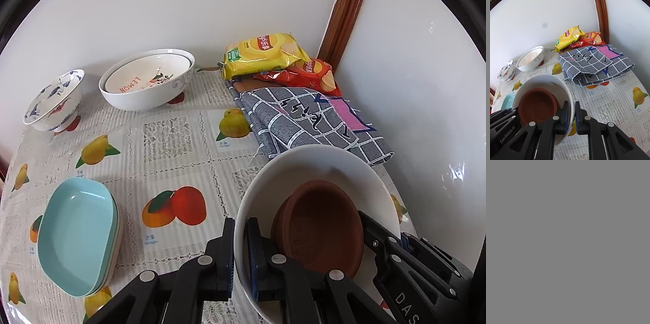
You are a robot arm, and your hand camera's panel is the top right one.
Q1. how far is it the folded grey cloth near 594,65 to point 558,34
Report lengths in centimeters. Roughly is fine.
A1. 36cm

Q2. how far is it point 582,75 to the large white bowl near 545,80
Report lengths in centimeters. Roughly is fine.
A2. 15cm

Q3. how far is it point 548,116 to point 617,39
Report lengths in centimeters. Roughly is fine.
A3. 55cm

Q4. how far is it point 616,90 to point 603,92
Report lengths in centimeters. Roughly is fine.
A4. 5cm

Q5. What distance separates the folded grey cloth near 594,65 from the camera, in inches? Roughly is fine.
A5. 10in

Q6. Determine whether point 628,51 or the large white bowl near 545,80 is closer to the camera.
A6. the large white bowl near 545,80

